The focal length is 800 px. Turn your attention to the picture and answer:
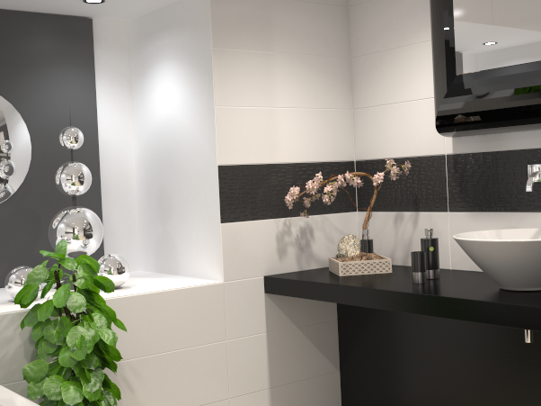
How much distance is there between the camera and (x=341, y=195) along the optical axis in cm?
429

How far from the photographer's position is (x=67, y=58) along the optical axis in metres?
4.23

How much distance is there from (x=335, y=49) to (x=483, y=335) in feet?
5.62

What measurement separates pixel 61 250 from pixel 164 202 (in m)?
1.17

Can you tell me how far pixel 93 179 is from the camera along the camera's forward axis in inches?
170

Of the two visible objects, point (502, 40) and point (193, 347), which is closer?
point (502, 40)

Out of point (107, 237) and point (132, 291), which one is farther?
point (107, 237)

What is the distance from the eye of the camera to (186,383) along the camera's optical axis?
3.70 meters

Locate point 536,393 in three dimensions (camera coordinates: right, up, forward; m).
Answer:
(1.10, -0.79, 3.29)

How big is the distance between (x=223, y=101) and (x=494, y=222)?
1.40 m

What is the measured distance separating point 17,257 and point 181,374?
3.52ft

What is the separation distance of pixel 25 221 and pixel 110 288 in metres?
1.18

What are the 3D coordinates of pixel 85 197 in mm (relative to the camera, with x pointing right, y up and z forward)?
(-987, 29, 4286)

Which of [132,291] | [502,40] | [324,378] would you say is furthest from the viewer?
[324,378]

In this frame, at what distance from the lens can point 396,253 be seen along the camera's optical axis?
163 inches

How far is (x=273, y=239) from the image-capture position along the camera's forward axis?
4.01m

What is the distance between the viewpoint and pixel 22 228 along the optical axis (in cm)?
408

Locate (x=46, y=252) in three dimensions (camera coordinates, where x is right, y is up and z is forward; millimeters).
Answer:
(-848, -187, 3040)

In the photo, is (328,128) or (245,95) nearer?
(245,95)

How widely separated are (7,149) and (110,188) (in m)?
0.61

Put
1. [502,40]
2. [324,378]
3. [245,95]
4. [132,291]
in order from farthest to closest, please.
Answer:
[324,378] > [245,95] > [132,291] > [502,40]

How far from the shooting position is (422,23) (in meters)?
3.90

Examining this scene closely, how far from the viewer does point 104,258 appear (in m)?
3.71
